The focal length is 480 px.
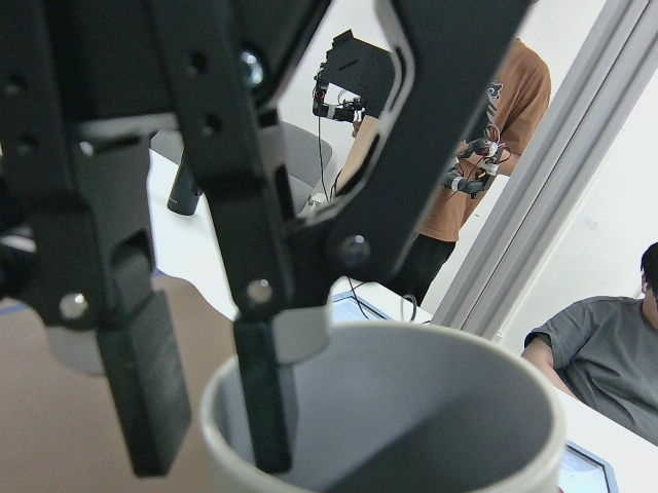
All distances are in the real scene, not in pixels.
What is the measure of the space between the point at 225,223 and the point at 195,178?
0.011 m

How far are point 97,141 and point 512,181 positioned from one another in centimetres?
41.7

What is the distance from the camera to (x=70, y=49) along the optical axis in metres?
0.080

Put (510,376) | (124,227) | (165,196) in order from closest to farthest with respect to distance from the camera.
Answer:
(124,227), (510,376), (165,196)

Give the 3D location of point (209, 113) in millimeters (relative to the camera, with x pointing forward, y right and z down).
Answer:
(82, -21, -23)

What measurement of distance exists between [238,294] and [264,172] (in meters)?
0.029

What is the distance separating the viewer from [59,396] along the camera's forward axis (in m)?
0.428

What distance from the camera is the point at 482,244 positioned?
465 millimetres

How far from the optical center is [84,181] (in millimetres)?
88

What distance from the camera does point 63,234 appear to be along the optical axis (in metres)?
0.092

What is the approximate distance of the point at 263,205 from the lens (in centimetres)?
9.5

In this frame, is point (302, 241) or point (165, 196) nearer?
point (302, 241)

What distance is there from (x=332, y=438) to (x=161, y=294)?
0.233ft

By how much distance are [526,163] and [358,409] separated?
14.06 inches

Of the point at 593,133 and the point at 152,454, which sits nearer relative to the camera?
the point at 152,454

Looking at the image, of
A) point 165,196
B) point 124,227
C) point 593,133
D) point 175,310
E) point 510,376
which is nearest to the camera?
point 124,227

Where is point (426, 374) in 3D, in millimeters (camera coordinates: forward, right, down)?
(148, 30, 40)

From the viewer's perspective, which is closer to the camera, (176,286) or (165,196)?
(176,286)

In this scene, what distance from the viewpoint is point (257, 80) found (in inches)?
3.29

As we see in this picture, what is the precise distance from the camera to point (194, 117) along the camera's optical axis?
8.2cm

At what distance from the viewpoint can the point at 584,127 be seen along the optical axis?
0.415 m

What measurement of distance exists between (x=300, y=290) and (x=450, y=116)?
0.049 m

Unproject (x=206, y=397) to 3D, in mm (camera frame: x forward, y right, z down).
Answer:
(140, -37, 45)
